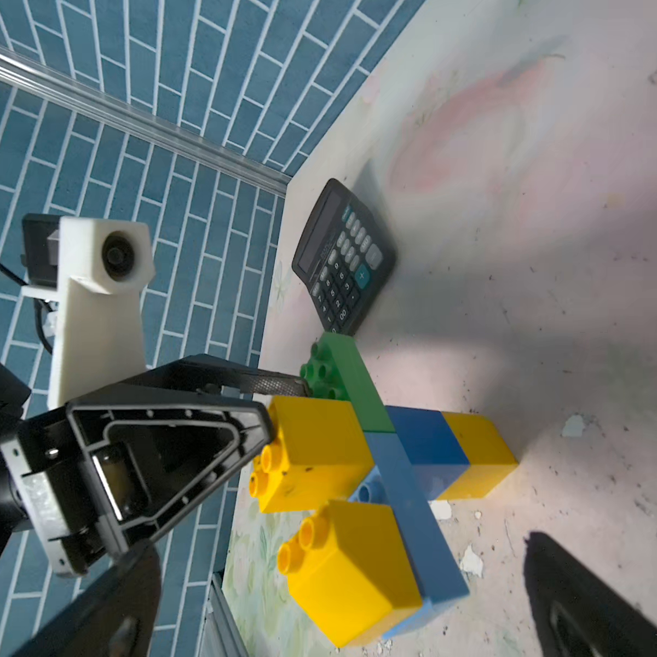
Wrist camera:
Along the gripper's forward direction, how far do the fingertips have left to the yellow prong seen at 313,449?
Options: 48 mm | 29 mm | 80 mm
48 mm
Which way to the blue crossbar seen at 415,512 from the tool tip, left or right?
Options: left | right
right
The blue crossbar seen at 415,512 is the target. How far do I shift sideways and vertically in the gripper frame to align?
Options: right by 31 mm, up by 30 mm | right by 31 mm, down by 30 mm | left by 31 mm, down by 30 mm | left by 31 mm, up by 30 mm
right by 31 mm, down by 30 mm
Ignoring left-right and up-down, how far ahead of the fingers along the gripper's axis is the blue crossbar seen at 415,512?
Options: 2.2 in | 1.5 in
1.5 in
